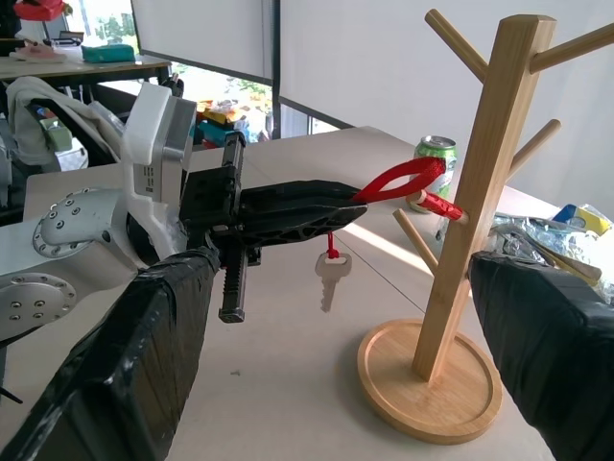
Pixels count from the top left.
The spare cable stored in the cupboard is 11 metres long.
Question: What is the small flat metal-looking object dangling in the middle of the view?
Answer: A key.

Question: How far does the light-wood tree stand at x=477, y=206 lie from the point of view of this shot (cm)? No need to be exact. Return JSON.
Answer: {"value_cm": 23}

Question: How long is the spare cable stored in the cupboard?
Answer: 11 metres.

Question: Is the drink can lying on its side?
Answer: No, it's upright.

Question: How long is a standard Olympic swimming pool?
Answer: A standard Olympic swimming pool is 50 metres long.

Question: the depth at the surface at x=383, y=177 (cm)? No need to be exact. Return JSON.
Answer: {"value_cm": 20}

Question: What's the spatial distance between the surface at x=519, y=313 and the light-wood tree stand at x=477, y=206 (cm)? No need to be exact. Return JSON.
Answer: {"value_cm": 17}

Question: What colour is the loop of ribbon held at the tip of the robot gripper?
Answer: The loop of ribbon is red.

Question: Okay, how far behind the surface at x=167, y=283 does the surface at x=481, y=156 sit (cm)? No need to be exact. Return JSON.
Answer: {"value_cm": 15}

